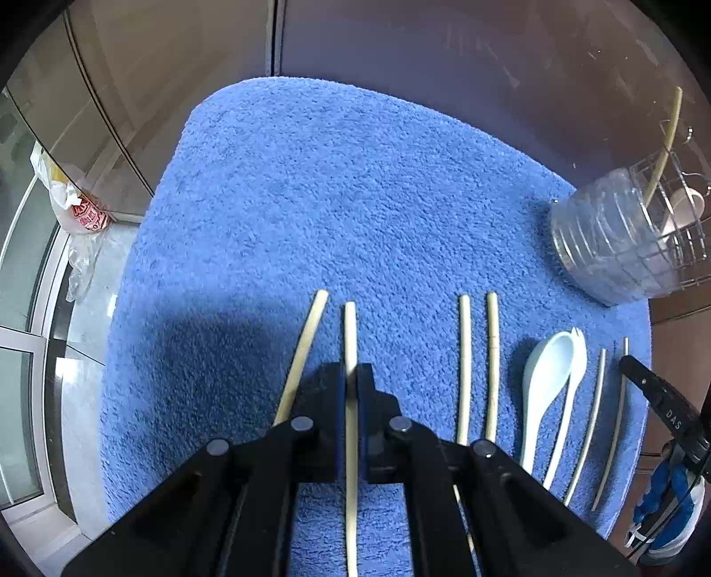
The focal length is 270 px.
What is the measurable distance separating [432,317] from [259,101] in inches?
7.41

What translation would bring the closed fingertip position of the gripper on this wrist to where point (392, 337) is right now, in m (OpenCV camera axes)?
(0.020, -0.015, 0.002)

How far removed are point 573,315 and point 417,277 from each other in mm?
147

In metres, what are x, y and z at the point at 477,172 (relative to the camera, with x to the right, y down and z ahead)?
(0.094, -0.094, 0.173)

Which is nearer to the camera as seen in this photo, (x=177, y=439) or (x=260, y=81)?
(x=177, y=439)

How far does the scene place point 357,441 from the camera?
118 mm

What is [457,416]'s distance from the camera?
131 millimetres

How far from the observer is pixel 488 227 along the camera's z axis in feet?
0.532

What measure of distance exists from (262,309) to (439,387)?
0.319ft

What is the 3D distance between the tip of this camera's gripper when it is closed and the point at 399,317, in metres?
0.035

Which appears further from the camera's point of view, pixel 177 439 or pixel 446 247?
pixel 446 247

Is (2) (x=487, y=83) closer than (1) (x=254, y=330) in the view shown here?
No

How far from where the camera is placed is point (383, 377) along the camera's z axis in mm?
127

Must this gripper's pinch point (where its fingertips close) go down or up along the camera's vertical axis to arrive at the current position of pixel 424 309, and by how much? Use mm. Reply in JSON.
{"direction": "up", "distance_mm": 29}

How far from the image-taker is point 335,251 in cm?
13.7

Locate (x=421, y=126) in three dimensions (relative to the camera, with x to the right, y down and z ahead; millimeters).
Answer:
(52, -130, 172)

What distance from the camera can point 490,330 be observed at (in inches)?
5.61

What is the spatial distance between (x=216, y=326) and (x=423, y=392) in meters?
0.107

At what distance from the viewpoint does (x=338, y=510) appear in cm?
10.8

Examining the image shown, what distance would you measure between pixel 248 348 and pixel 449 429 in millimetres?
111

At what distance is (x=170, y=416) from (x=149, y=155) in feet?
1.220

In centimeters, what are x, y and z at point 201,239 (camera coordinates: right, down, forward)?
(-7.8, -3.1, 12.5)

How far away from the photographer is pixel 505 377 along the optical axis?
0.141 m

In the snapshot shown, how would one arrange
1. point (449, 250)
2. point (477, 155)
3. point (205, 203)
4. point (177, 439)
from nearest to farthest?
point (177, 439) → point (205, 203) → point (449, 250) → point (477, 155)

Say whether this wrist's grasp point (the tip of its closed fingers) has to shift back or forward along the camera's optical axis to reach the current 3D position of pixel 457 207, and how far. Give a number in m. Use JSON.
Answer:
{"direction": "forward", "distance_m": 0.030}

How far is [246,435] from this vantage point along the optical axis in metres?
0.109

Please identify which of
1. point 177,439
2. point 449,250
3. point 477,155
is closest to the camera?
point 177,439
